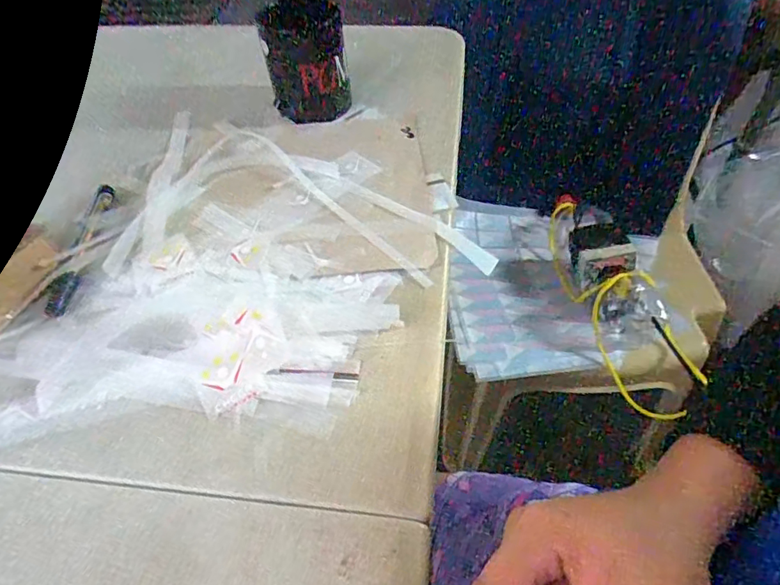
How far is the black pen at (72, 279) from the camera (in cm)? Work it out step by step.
Edge pixels: (113, 187), (47, 317)
Actual span across the line of sight ~ 12.0 cm
Span in the image = sqrt((113 - 47)**2 + (317 - 187)**2) = 146 px
Focal length ~ 500 px
Distance = focal length * actual span / span in the image = 500 * 12.0 / 146 = 41.1 cm
